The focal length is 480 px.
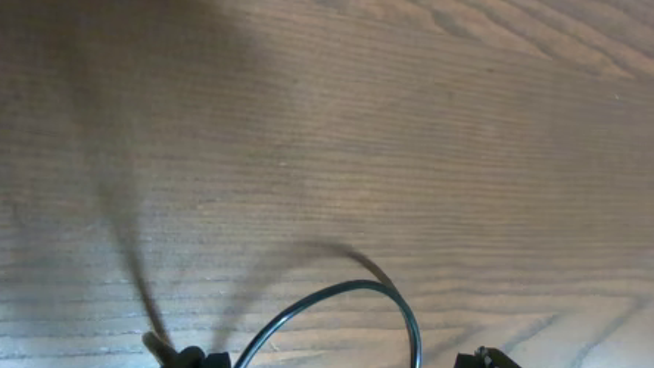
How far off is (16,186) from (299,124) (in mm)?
124

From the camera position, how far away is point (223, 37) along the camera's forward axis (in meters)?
0.227

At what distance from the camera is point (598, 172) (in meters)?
0.355

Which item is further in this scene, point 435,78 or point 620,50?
point 620,50

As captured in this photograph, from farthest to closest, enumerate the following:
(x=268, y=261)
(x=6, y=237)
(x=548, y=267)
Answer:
1. (x=548, y=267)
2. (x=268, y=261)
3. (x=6, y=237)

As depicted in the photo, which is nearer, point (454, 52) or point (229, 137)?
point (229, 137)

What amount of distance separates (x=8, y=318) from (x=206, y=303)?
0.251 ft

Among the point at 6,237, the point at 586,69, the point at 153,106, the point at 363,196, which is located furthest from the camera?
the point at 586,69

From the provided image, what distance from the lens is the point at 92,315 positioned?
0.198m

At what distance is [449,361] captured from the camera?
0.938 ft

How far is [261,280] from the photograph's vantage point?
0.763 feet

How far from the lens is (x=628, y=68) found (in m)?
0.374

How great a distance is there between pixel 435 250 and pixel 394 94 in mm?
94

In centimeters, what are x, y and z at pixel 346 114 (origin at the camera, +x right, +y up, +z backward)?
(1.1, 3.7, -25.7)

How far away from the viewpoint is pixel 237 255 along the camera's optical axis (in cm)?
22.8

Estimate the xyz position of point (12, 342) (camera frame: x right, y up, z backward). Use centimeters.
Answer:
(-12.2, -6.2, -18.6)

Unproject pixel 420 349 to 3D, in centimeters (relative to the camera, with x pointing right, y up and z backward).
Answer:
(5.5, -9.7, -27.5)

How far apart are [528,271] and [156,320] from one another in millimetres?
238

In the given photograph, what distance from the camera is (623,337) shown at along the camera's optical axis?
1.209ft

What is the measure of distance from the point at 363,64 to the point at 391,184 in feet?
0.222

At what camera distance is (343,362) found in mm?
252

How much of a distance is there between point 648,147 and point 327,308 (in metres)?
0.315

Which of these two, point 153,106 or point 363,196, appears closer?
point 153,106
